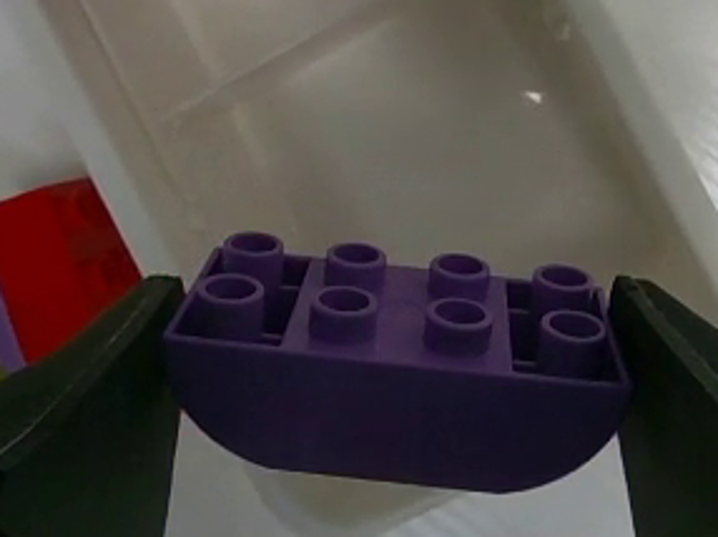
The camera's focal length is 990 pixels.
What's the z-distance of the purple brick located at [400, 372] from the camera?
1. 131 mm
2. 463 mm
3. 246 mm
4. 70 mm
1. 131 mm
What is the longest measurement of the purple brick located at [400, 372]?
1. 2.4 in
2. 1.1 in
1. 2.4 in
